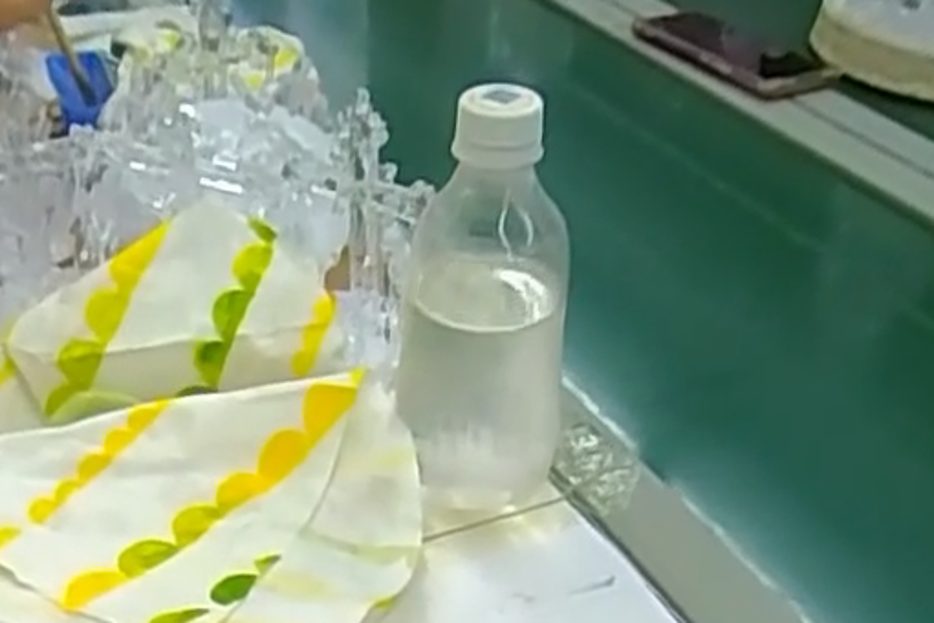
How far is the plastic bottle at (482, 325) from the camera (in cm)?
46.9
